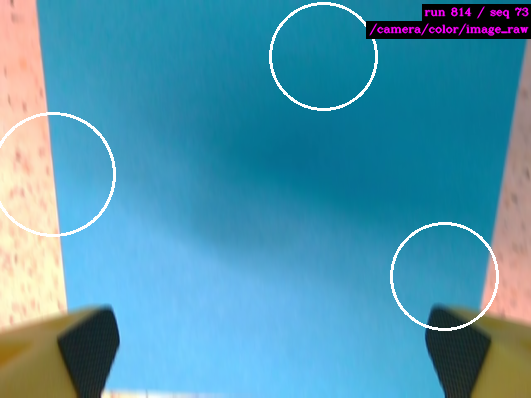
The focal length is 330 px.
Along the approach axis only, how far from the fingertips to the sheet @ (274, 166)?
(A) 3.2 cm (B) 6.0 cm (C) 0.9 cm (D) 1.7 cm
(B)
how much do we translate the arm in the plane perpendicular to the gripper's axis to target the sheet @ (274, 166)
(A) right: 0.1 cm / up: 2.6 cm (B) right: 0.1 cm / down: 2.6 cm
(A)
